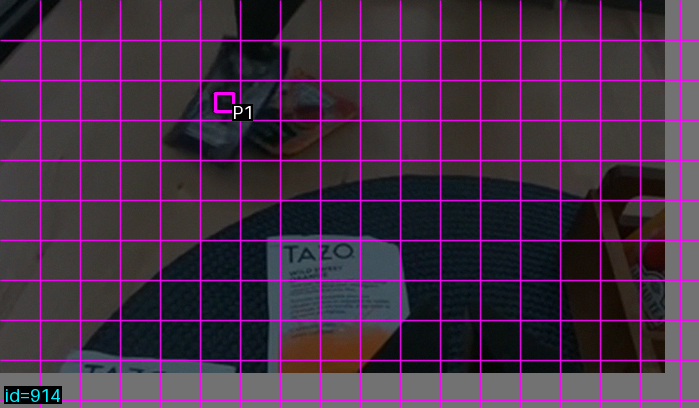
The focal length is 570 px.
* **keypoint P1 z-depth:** 33.1 cm
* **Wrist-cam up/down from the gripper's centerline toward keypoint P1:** up
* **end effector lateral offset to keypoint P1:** 11.6 cm left
